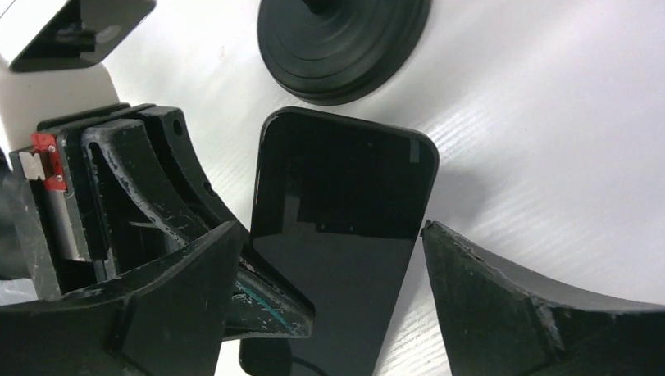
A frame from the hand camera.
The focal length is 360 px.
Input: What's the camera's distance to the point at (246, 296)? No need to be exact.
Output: 158 mm
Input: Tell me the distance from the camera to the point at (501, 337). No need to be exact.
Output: 81 mm
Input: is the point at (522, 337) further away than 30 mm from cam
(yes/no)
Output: yes
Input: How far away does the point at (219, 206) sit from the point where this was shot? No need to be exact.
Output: 168 mm
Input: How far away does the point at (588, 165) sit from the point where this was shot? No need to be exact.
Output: 148 mm
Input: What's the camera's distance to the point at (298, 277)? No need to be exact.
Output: 164 mm
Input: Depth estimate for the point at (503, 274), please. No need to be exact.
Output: 88 mm
